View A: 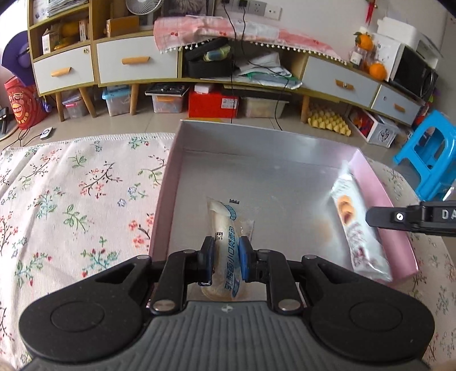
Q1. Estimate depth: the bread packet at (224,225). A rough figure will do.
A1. 148 mm

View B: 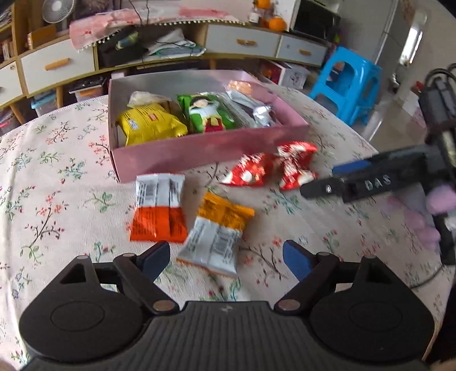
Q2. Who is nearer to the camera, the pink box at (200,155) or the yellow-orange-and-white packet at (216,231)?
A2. The yellow-orange-and-white packet

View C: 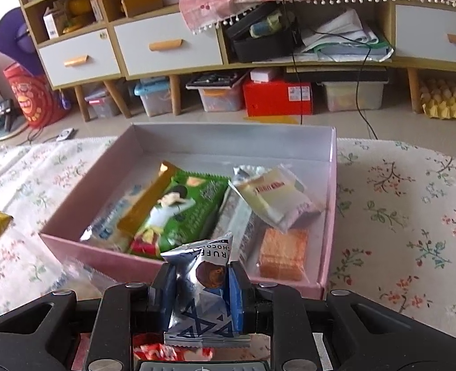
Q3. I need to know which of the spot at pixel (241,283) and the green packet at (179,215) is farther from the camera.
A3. The green packet at (179,215)

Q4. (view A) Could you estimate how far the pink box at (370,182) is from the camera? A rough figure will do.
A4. 234 mm

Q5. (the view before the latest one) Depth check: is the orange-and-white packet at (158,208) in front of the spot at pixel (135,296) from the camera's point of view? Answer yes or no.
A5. No

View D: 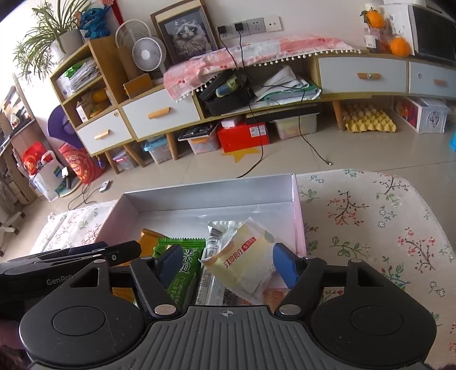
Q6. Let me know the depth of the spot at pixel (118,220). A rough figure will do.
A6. 281 mm

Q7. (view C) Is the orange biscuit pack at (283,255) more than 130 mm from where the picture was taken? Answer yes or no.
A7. Yes

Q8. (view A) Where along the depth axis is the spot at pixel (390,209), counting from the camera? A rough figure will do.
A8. 138 mm

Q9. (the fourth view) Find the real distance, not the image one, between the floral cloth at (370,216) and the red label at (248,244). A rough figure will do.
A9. 151 mm

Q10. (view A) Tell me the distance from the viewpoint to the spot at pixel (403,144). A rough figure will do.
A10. 1100 mm

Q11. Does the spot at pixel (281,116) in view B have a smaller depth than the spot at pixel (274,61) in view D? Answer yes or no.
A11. Yes

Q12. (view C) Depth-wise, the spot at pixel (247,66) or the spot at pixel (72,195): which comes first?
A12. The spot at pixel (72,195)

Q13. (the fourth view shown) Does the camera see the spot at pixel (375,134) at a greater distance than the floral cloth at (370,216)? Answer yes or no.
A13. Yes

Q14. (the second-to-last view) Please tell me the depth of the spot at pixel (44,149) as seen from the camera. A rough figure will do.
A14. 500 mm

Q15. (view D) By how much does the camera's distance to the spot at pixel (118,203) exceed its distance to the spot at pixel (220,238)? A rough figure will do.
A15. 69 mm

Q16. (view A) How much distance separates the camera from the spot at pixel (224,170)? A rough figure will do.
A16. 247 mm

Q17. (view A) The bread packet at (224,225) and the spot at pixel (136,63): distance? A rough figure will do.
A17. 875 mm

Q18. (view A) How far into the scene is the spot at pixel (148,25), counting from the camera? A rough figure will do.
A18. 659 mm

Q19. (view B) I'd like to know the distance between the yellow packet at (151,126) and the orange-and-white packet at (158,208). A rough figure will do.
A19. 84 mm

